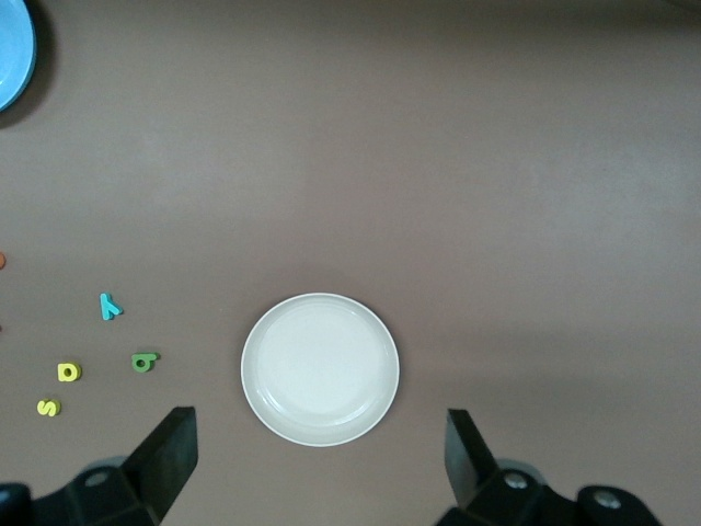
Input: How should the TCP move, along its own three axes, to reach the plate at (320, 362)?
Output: left by 2.8 centimeters, down by 11.1 centimeters, forward by 37.6 centimeters
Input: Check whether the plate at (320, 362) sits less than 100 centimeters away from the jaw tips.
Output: yes
